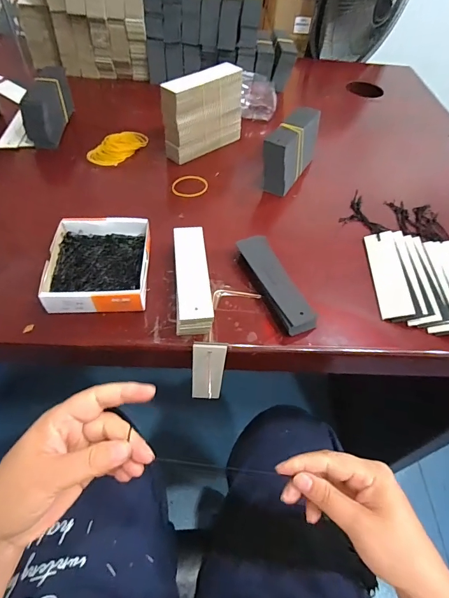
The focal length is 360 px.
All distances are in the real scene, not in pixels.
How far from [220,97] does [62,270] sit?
1.107ft

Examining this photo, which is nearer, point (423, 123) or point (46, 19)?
point (46, 19)

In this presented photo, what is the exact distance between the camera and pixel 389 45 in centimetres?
202.8

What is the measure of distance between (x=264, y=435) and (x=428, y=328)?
0.284 meters

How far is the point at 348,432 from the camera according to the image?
967mm

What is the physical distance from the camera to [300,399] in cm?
102.8

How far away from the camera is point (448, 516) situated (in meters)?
0.898

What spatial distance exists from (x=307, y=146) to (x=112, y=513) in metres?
0.551

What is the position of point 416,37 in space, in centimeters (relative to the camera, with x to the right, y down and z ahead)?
(104.7, -142.7, 194.6)

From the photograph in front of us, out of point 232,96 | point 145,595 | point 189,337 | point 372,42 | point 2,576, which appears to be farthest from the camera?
point 372,42

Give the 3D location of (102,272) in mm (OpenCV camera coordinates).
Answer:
(-132, -29, 393)

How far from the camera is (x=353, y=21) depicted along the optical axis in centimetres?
94.5

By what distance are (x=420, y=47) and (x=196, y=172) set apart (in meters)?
2.121

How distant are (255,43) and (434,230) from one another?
1.498 ft

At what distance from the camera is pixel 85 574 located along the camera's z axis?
404mm

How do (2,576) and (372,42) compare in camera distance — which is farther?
(372,42)

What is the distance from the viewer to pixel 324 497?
11.74 inches

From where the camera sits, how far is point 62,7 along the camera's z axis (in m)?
0.608

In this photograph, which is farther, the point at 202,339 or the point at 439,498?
the point at 439,498

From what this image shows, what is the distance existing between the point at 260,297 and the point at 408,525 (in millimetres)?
232

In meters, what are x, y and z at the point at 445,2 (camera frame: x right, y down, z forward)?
(1.120, -1.503, 1.807)

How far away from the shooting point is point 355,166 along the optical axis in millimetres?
1272

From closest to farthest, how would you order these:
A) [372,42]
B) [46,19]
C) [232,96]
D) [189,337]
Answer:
[189,337] < [232,96] < [46,19] < [372,42]
